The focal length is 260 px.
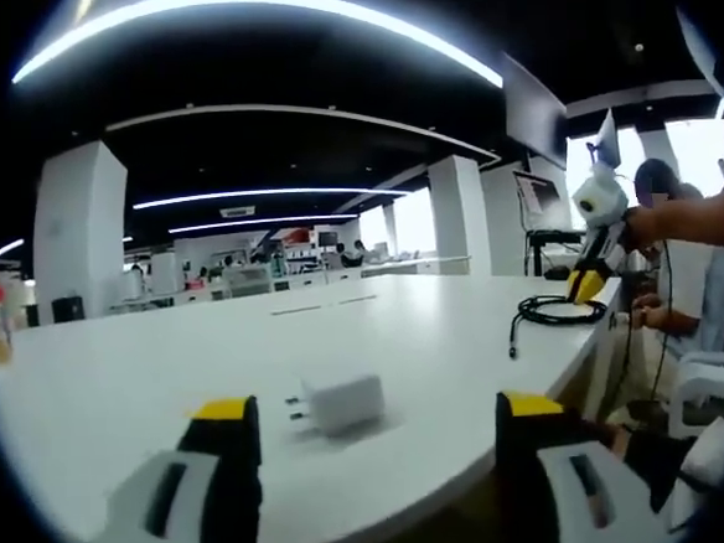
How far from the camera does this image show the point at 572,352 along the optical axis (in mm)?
187

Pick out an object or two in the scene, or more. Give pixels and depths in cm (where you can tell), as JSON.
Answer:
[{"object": "coiled black cable", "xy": [554, 311]}, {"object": "white charger adapter", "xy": [340, 403], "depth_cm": 14.8}, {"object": "big white table", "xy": [120, 389]}]

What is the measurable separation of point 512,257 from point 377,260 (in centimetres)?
263.7

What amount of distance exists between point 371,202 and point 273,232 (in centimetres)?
252.5

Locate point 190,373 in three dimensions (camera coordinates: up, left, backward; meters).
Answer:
(-0.124, 0.214, -0.254)

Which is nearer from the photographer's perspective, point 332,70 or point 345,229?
point 332,70

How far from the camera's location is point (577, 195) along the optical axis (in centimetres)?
26.8

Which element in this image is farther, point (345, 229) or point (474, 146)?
point (345, 229)

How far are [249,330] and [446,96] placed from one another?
3.495m

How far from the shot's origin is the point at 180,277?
87.68 inches

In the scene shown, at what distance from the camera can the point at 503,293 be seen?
1.797 ft

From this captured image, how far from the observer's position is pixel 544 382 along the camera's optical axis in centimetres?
15.7

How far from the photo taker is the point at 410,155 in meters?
4.493

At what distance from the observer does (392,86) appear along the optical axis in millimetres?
2484

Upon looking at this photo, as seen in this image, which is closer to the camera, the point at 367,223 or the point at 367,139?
the point at 367,139

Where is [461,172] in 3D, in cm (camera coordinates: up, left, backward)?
(182.8, -181.9, -432.4)

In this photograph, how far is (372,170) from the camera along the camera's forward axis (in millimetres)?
5058

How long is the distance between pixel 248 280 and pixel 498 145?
4.761m
